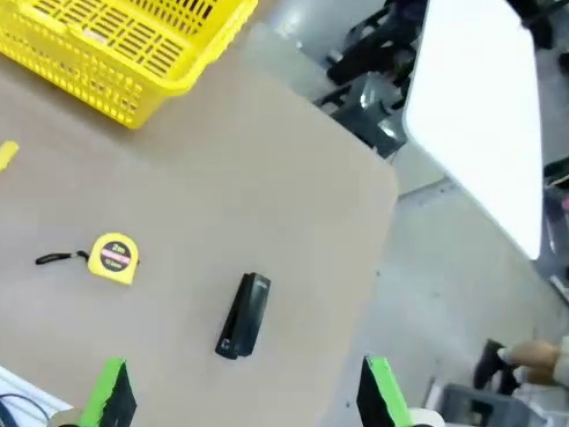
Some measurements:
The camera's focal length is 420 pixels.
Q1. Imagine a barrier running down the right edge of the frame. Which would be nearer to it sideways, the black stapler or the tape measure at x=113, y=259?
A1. the black stapler

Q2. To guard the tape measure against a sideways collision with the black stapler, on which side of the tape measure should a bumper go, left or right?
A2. right

